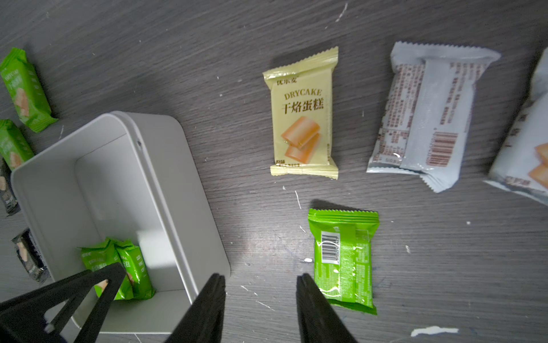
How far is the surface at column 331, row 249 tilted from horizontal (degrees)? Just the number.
4
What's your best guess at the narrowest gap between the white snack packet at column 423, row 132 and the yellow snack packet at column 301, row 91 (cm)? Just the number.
2.1
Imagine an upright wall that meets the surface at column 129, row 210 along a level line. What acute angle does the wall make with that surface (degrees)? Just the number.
85
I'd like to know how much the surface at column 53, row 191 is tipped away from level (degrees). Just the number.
85
